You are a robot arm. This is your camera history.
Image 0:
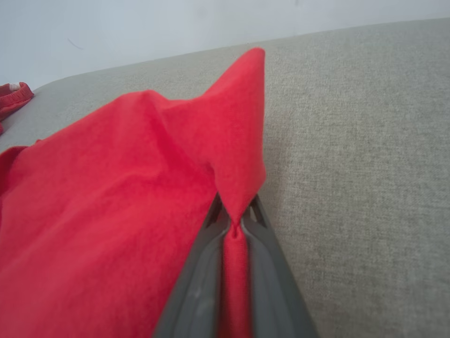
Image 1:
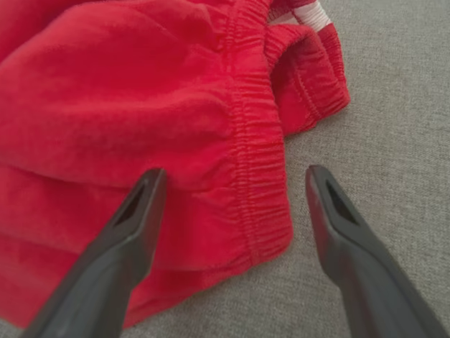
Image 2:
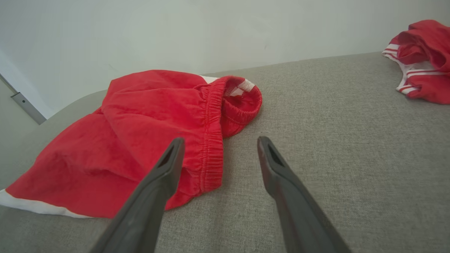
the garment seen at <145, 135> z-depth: 7 inches
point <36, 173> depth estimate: 8 inches
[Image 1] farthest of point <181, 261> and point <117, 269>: point <181, 261>
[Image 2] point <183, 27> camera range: 20 inches
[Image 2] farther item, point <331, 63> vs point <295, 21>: point <295, 21>
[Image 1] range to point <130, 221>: 3 inches
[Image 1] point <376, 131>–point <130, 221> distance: 5 inches
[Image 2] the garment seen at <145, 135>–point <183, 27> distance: 17 inches
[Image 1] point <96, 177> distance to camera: 4 inches
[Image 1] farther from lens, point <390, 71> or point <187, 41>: point <390, 71>
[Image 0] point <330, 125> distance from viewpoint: 6 inches
